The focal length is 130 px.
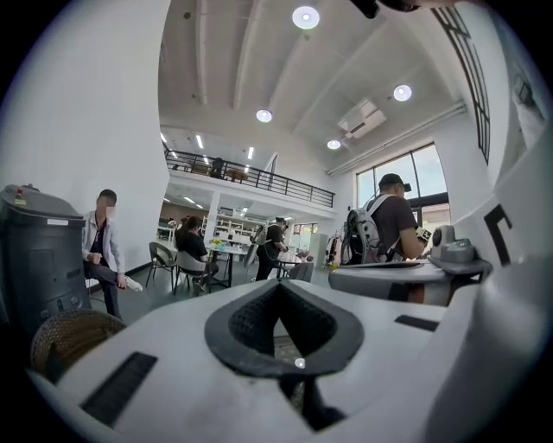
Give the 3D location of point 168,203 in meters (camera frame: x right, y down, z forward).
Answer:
(-5.827, -0.809, 5.864)

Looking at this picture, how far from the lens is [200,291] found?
1583 millimetres

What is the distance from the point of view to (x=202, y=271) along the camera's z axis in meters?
1.445

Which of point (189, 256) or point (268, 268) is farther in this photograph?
point (268, 268)

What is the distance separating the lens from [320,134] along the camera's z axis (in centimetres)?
466.7

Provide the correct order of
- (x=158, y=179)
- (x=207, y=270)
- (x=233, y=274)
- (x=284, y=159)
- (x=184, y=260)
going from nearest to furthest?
(x=184, y=260)
(x=207, y=270)
(x=158, y=179)
(x=233, y=274)
(x=284, y=159)

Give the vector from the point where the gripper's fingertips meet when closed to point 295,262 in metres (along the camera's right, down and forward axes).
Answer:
(0.321, 0.700, 2.049)

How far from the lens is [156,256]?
4.626 feet

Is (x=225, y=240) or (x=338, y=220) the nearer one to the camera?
(x=225, y=240)

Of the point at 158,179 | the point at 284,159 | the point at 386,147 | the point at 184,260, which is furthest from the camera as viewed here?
the point at 284,159

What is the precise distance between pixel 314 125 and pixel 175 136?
6.130m

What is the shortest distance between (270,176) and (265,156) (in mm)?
1822

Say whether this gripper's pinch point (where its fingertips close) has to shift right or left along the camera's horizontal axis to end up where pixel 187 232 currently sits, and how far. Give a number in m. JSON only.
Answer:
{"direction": "left", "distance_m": 1.060}

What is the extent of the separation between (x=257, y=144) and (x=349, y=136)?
3514 millimetres

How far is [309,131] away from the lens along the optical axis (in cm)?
463.8

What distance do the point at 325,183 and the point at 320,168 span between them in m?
0.784

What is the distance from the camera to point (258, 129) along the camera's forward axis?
4.632 meters

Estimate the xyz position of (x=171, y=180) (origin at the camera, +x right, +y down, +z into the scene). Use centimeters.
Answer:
(-339.7, -123.9, 345.8)

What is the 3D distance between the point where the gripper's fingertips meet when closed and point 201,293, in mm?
2199

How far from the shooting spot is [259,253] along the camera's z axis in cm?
215.0

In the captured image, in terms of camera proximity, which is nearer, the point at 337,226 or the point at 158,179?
the point at 158,179

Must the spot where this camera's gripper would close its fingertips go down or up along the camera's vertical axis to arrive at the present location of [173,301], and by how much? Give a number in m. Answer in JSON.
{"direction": "down", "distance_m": 1.000}

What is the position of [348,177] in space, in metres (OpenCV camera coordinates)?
(3.126, -1.782, 5.126)

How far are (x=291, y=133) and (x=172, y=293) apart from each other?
6.235 meters

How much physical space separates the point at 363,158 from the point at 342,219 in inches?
100.47

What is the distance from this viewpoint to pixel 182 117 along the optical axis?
359.0 cm

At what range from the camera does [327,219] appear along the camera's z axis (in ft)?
19.645
